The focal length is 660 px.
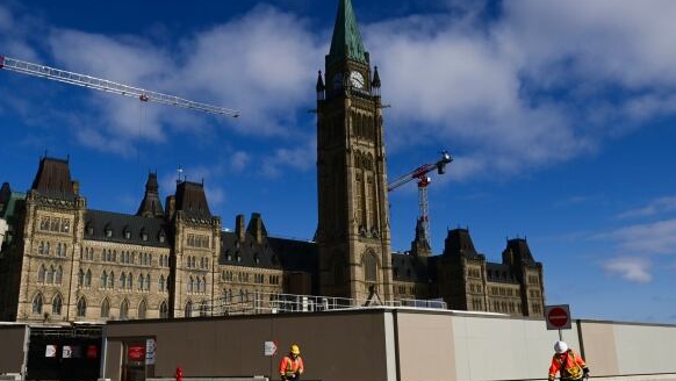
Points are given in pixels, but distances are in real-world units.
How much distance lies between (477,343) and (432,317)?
11.5ft

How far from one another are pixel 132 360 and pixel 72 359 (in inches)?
267

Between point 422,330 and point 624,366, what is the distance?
18.3 m

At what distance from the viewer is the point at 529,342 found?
3914cm

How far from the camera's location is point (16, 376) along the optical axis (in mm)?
44713

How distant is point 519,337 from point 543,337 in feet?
7.91

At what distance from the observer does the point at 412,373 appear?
3312 centimetres

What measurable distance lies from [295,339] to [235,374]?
415 cm

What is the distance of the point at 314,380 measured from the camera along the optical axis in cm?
3400

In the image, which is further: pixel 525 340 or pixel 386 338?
pixel 525 340

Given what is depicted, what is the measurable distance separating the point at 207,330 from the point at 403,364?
37.9 ft

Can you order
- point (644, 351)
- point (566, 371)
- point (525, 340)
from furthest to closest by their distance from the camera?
point (644, 351) → point (525, 340) → point (566, 371)

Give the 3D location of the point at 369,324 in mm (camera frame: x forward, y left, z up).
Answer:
(33249, -1563, -6703)

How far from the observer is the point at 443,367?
114 ft

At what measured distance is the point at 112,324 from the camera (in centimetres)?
4169

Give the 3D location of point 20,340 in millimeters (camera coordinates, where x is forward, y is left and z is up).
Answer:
(45107, 22216, -10566)

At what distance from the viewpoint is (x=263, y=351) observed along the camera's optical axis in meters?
35.4

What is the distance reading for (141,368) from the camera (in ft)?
131

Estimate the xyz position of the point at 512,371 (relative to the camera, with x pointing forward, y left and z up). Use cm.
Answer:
(3783, -971, -1010)

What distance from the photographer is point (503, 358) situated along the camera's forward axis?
37.6m

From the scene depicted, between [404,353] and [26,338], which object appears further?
[26,338]

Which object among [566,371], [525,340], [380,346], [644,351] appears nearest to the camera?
[566,371]
